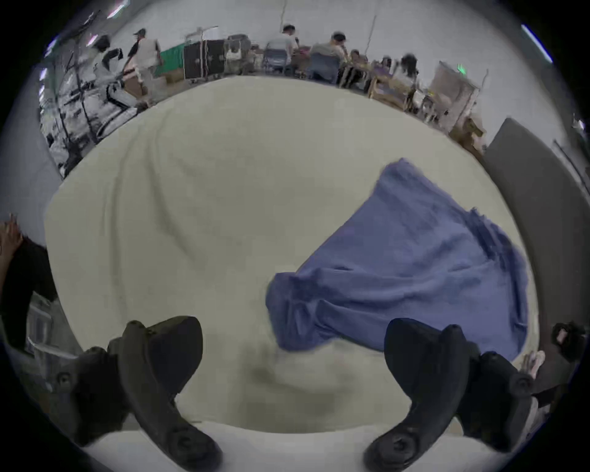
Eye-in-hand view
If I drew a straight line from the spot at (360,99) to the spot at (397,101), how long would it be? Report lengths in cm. 199.0 cm
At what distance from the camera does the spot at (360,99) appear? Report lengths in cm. 64.3 cm
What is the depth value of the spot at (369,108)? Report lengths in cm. 55.5 cm
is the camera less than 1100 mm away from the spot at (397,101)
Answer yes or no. No
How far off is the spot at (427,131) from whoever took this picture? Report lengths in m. 0.551 m
